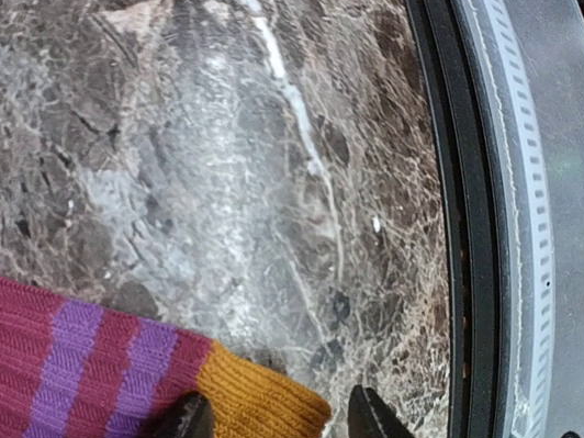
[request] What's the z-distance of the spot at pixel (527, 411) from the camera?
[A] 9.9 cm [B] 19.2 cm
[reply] B
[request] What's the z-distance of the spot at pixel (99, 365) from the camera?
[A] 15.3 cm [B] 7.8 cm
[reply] B
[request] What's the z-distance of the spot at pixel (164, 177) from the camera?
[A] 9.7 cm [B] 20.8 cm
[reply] A
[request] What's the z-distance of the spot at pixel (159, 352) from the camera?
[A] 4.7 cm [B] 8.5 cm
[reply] B
